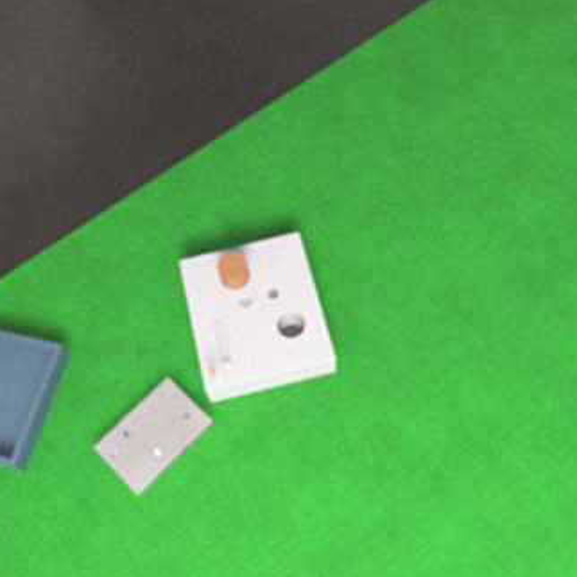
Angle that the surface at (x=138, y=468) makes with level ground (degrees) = 0
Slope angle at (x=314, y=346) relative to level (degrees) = 0
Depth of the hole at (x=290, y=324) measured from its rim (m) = 0.04
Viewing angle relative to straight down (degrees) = 26
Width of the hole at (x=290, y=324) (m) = 0.03
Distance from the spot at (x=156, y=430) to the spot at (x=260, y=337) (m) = 0.15
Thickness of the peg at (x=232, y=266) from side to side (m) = 0.03
